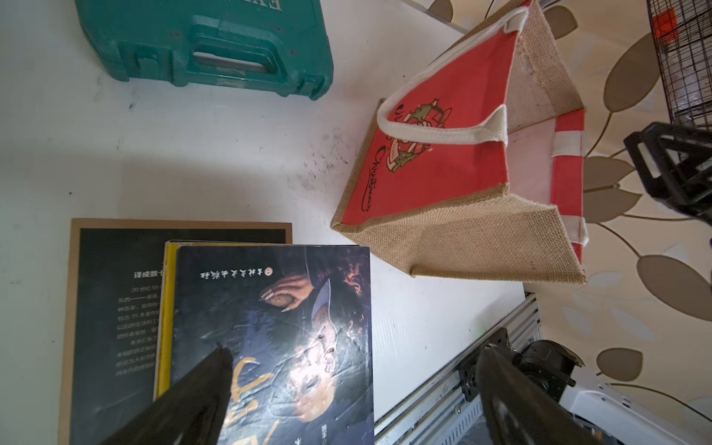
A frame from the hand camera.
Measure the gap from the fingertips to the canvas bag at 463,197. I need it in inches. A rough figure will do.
7 inches
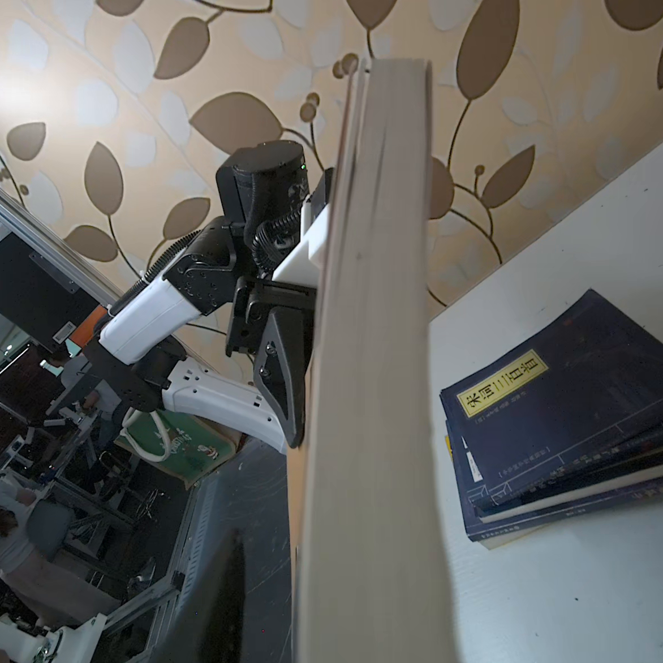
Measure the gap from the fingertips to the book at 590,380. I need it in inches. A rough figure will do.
14 inches
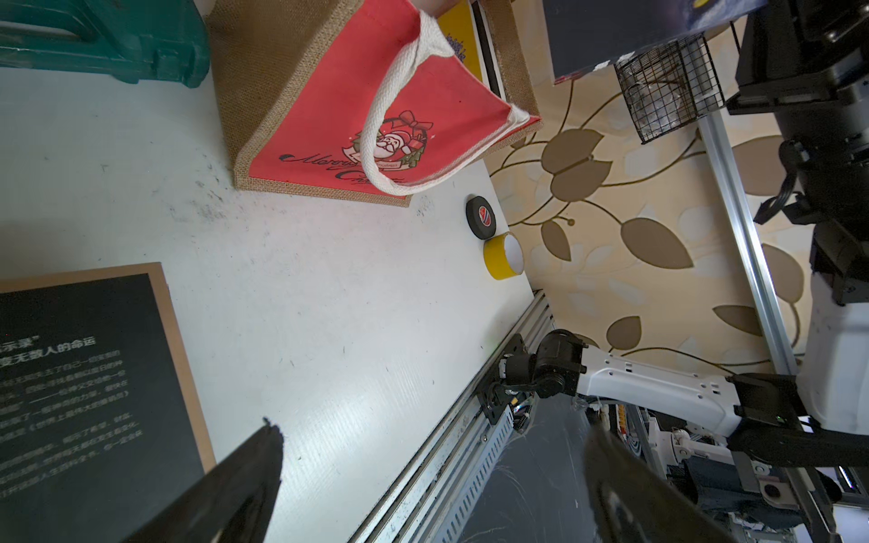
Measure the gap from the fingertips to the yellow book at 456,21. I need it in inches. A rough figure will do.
17 inches
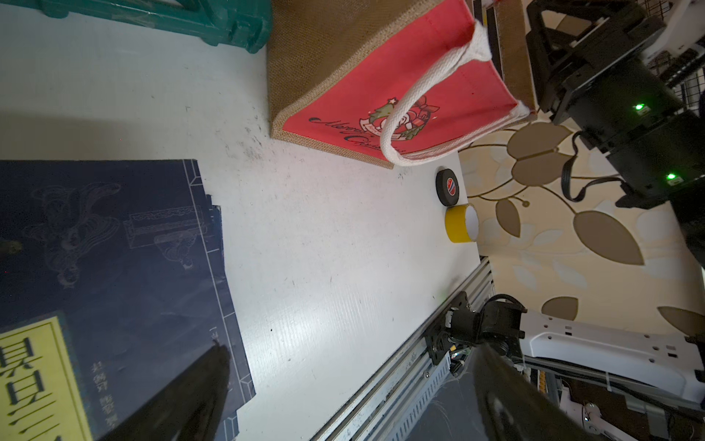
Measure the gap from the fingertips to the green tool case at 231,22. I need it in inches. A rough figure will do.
13 inches
